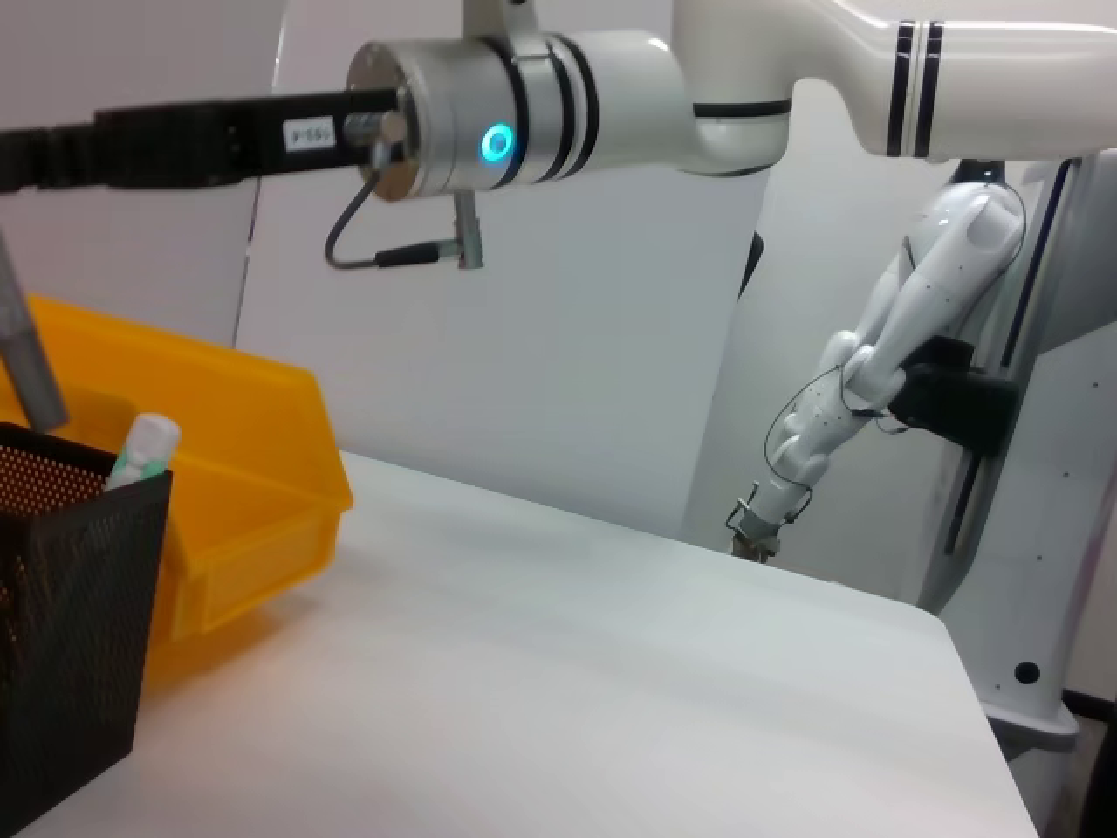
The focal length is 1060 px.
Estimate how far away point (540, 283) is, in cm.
84.4
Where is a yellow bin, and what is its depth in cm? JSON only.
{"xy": [229, 507], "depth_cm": 54.7}
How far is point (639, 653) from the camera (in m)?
0.59
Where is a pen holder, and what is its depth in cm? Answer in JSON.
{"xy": [61, 611], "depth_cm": 33.1}
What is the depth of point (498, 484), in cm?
87.8
